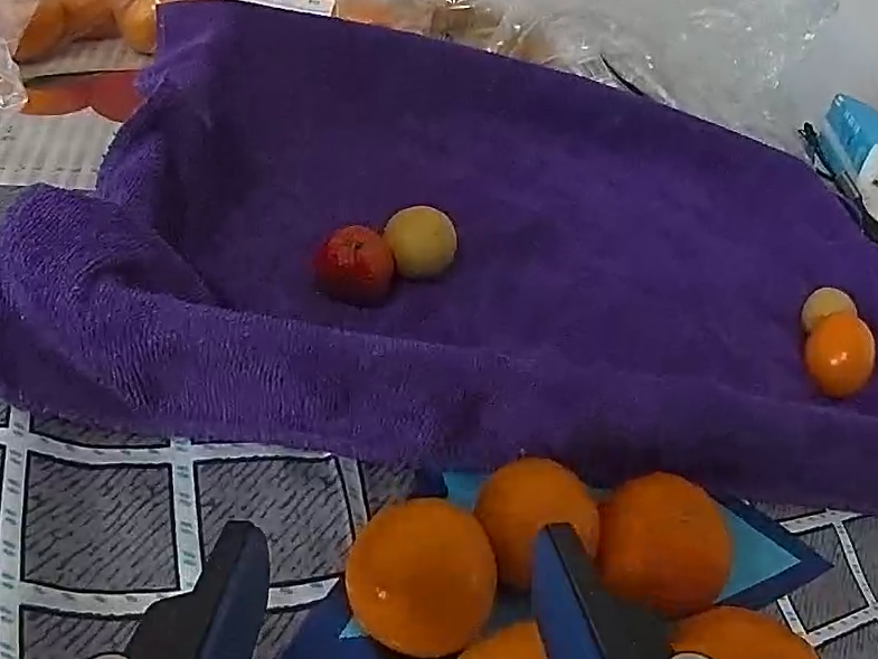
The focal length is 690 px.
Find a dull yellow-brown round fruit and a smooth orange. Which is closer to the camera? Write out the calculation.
Dull yellow-brown round fruit: at (419, 236), depth: about 21.1 cm
Smooth orange: at (419, 579), depth: about 13.2 cm
Depths: 13.2 < 21.1
Answer: smooth orange
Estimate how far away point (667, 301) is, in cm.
25.4
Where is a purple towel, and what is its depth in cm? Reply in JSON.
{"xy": [612, 317], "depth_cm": 23.7}
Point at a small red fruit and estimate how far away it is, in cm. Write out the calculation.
Pixel: (351, 266)
Edges: (317, 251), (393, 277)
Size in pixels = sqrt((393 - 317)^2 + (277 - 251)^2) = 80 px
Actual size: about 2.4 cm
Depth = focal length * actual size / size in pixels = 690 * 2.4 / 80 = 20.7 cm
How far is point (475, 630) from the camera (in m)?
0.135
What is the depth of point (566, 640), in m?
0.092
